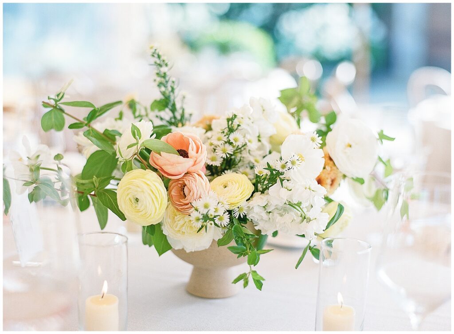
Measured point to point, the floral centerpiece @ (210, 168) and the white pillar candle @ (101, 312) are 25.7 cm apart.
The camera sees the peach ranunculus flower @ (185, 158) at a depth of 87.9 cm.
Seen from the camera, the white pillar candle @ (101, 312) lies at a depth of 87.9 cm.
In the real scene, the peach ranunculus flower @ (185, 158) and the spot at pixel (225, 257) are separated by 18.5 cm, point to point.
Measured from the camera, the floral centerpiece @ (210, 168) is 100.5 cm away.
